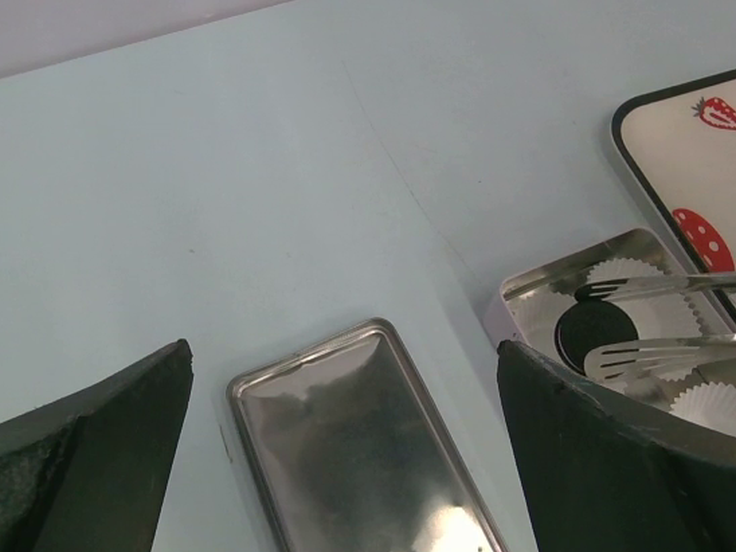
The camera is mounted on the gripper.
### How far off is the point at [594, 102] from whoever took this picture?
approx. 0.455 m

### Of the two, the point at [47, 214] and the point at [591, 321], which one is farther back?
the point at [47, 214]

### Please tell me the depth of the point at [395, 501] as seen from the camera.
approx. 0.311 m

### How much distance separates the camera from the point at [695, 371]?
approx. 0.329 m

### Not the pixel distance, the real one: how far is the point at [594, 102] from the point at [395, 501]?
approx. 0.362 m

### How far apart are the point at [578, 211] and the point at [591, 321] in real space, point to point?
approx. 0.120 m

### How long would a straight line from the point at [47, 214] to the point at [282, 186] be?
approx. 0.183 m

### Could you estimate how far the point at [578, 211] is from the camera?
approx. 0.406 m

